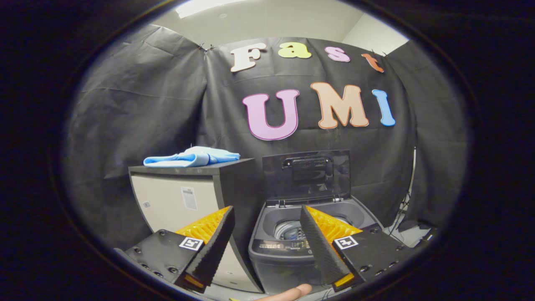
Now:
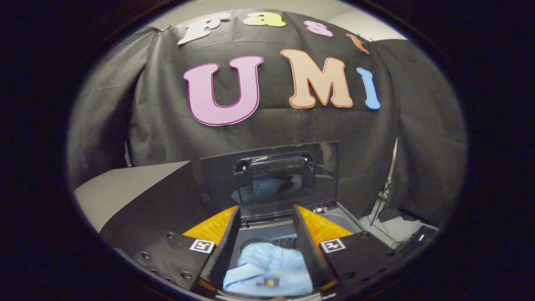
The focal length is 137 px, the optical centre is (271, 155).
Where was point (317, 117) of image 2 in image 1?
[339, 135]
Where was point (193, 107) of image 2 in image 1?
[251, 126]
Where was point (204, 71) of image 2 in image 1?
[258, 99]
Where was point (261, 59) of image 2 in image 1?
[297, 92]
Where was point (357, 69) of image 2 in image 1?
[372, 91]
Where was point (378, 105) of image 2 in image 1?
[392, 122]
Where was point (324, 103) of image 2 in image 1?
[344, 124]
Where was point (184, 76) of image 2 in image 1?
[243, 101]
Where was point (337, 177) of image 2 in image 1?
[350, 176]
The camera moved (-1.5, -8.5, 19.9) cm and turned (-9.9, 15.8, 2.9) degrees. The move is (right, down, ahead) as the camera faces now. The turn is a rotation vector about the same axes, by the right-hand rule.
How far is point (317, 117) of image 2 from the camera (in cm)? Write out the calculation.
Match in image 1: (339, 135)
Lens distortion: too large to triangulate
Depth by eye ≈ 50.6 cm
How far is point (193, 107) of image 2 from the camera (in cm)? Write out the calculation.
Match in image 1: (251, 126)
Lens distortion: too large to triangulate
Depth by eye ≈ 43.7 cm
